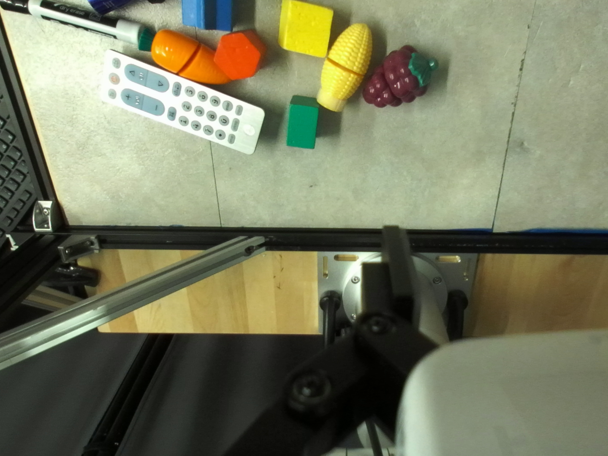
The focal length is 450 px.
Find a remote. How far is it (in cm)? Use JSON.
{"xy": [183, 102], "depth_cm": 42.0}
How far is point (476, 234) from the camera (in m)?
0.512
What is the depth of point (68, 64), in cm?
42.7
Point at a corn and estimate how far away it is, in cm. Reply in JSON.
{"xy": [348, 64], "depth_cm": 39.1}
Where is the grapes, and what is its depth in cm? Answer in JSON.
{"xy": [399, 77], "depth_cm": 38.9}
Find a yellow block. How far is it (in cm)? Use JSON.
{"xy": [306, 28], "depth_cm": 38.5}
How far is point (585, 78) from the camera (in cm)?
43.3
